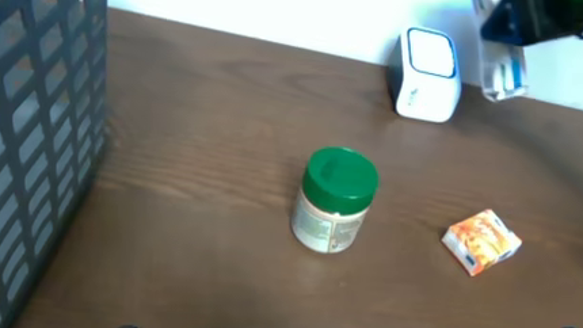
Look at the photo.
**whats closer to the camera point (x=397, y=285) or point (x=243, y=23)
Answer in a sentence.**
Out of point (x=397, y=285) and point (x=243, y=23), closest to the camera is point (x=397, y=285).

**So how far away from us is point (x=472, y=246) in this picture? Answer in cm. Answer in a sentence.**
From where the picture was taken, point (x=472, y=246) is about 42.8 cm away.

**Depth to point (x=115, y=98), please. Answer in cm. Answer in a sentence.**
The depth of point (x=115, y=98) is 52.6 cm.

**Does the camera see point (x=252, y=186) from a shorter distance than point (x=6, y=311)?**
no

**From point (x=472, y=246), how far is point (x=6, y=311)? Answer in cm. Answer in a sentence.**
The actual distance between point (x=472, y=246) and point (x=6, y=311) is close to 38.9 cm.

